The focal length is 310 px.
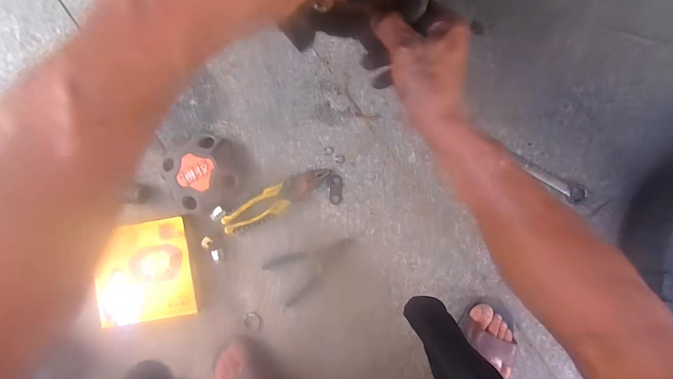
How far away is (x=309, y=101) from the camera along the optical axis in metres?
0.504

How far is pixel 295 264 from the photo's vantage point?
502 millimetres

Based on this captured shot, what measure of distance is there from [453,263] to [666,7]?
0.550 metres

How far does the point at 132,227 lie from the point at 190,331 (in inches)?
7.41

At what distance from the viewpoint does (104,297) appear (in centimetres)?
47.5

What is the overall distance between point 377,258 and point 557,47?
17.79 inches

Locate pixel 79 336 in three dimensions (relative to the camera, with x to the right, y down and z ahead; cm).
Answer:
(-39.1, 22.3, 47.0)

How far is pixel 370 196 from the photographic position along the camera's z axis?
0.504 metres

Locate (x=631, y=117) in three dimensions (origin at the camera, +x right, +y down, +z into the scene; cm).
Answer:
(47.0, -11.4, 49.2)

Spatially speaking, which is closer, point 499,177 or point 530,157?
point 499,177

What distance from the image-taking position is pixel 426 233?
0.500m

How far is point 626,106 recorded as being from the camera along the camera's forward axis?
19.40 inches

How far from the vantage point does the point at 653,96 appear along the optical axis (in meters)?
0.490

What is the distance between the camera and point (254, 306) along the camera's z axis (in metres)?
0.503

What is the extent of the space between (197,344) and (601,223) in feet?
2.191

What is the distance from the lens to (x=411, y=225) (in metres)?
0.501

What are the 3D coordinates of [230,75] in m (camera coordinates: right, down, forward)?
(-0.174, -0.188, 0.508)

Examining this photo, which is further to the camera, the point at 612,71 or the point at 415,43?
the point at 612,71

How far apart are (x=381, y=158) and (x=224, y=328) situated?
0.373 m

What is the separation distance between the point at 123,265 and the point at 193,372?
20.5cm
